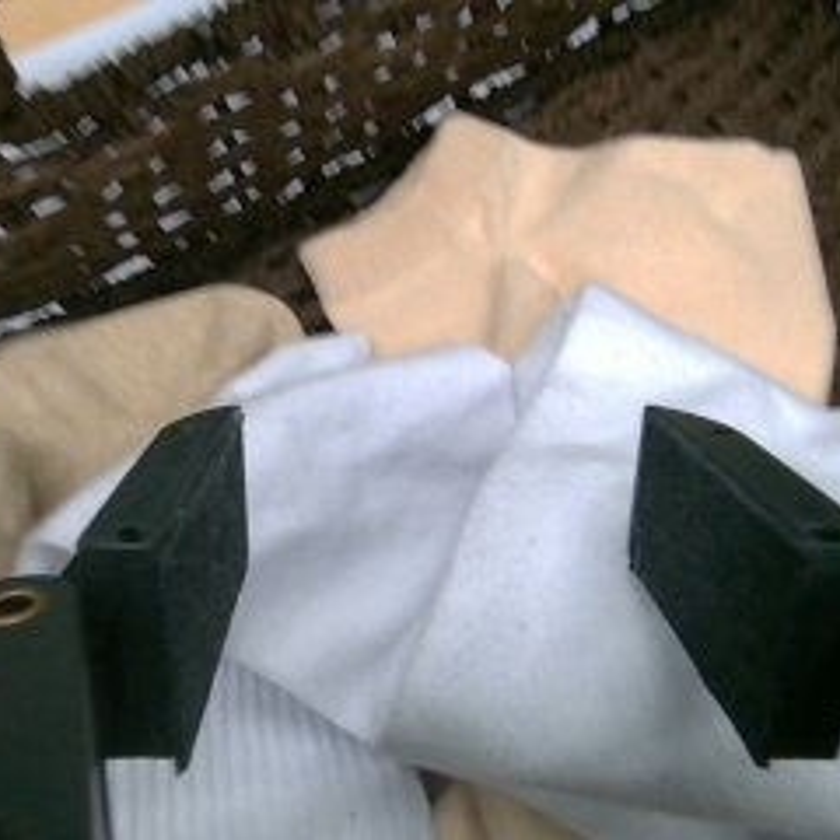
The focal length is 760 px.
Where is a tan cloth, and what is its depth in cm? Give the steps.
Location: (663, 218)
Edge pixels: (350, 224), (820, 273)
Size in the image = sqrt((820 - 350)^2 + (273 - 224)^2) = 473 px
Real size: about 11.1 cm
Distance from the camera = focal length * real size / size in the image = 760 * 11.1 / 473 = 17.8 cm
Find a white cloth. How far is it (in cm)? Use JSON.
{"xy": [449, 621], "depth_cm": 11.1}
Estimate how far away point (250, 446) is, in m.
0.140
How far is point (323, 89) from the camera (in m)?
0.178
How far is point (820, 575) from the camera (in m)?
0.067
